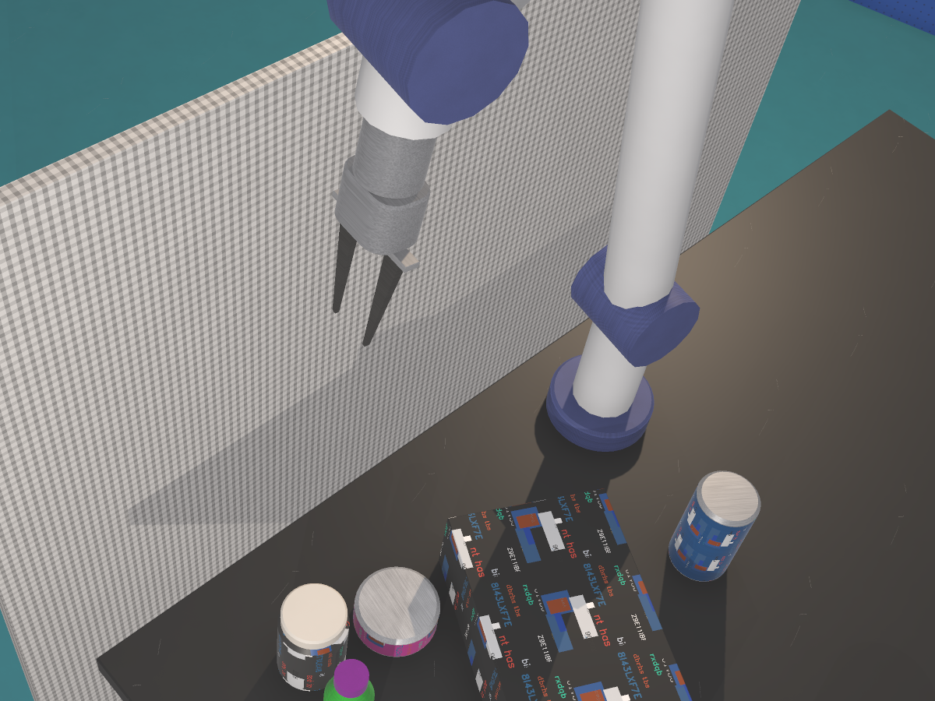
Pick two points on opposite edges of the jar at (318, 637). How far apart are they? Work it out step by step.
Real span ≈ 6.4 cm
Edge pixels: (277, 637), (347, 637)
Span in the image = 347 − 277 = 70 px
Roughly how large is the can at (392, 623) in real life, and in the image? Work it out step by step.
Real span ≈ 8.8 cm
Edge pixels: (385, 655), (406, 568)
Span in the image = √((406 − 385)² + (655 − 568)²) = 89 px
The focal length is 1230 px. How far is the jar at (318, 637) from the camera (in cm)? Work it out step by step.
Depth = focal length × real span / span in the image = 1230 × 6.4 / 70 = 112.5 cm
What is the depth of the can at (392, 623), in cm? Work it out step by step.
Depth = focal length × real span / span in the image = 1230 × 8.8 / 89 = 121.6 cm
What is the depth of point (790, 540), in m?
1.359
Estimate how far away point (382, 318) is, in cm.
160.4
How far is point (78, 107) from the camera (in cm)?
256.8
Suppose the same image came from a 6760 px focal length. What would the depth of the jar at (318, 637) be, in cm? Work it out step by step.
Depth = focal length × real span / span in the image = 6760 × 6.4 / 70 = 618.1 cm
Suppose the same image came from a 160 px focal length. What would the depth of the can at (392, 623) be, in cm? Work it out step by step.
Depth = focal length × real span / span in the image = 160 × 8.8 / 89 = 15.8 cm
